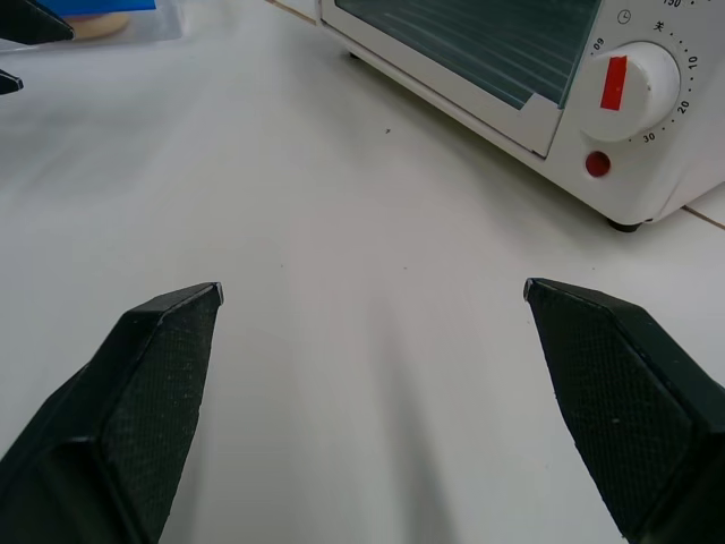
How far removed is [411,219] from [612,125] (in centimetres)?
10.6

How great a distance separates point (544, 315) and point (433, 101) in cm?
24.2

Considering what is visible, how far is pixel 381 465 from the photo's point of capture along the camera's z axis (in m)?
0.157

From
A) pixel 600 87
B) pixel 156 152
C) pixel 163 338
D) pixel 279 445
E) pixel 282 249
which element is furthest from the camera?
pixel 156 152

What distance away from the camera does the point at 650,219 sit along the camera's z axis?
22.5 centimetres

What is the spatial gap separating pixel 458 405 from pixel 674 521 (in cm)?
11.4

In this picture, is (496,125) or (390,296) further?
(496,125)

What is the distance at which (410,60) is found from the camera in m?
0.309

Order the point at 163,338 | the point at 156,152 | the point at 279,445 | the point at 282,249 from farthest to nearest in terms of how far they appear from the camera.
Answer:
the point at 156,152 > the point at 282,249 > the point at 279,445 > the point at 163,338

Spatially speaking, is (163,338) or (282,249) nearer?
(163,338)

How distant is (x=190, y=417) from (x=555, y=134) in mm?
219

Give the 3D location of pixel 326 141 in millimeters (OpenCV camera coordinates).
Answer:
(-21, -90, 314)

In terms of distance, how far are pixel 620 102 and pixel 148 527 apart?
21.6 centimetres

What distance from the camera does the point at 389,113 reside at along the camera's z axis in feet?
1.124

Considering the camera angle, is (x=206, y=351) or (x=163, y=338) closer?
(x=163, y=338)

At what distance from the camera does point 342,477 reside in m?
0.153

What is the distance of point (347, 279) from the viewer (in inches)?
8.69

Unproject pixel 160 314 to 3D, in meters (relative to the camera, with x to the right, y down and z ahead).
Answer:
(-0.033, 0.007, 0.074)

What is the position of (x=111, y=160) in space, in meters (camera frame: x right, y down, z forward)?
(-0.162, -0.072, 0.293)

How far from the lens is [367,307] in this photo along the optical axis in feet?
0.683

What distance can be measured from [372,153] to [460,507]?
222 mm

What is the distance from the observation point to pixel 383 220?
25.3cm

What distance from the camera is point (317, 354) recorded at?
19.0cm
